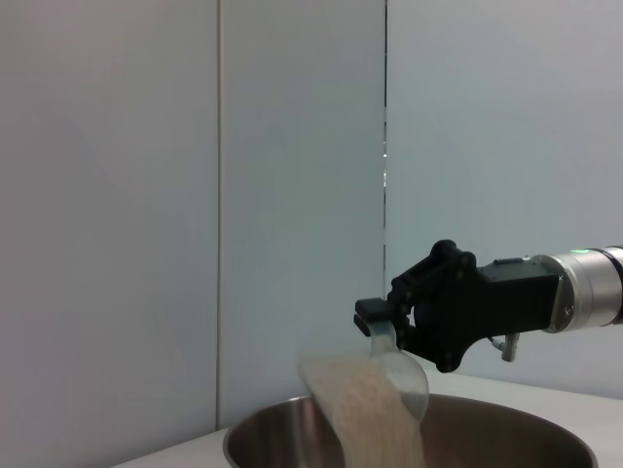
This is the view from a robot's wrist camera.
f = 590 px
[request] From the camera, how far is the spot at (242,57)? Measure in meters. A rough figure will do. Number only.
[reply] 0.70
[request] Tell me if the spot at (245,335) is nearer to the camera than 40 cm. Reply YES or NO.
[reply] NO
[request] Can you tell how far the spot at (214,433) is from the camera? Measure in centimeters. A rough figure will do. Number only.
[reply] 64
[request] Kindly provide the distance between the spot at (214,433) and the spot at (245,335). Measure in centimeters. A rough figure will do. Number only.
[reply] 12
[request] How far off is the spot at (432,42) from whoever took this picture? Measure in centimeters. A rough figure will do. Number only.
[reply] 94
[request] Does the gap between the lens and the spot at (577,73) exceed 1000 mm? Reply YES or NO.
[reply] NO
